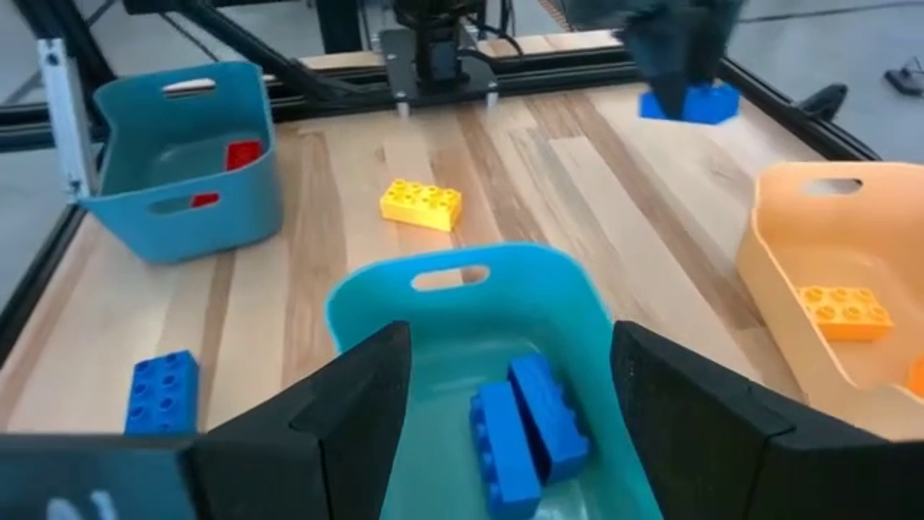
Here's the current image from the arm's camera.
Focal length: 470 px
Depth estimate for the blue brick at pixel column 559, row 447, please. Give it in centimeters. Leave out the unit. 23.9
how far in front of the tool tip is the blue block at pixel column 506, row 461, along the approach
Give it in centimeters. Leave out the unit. 8.8
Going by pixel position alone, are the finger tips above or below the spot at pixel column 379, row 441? above
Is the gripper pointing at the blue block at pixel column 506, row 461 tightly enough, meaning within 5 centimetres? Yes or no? no
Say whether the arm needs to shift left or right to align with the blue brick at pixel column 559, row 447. right
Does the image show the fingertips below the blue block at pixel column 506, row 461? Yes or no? no
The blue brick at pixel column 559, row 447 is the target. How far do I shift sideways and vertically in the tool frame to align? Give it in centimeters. right 3.6 and down 11.6
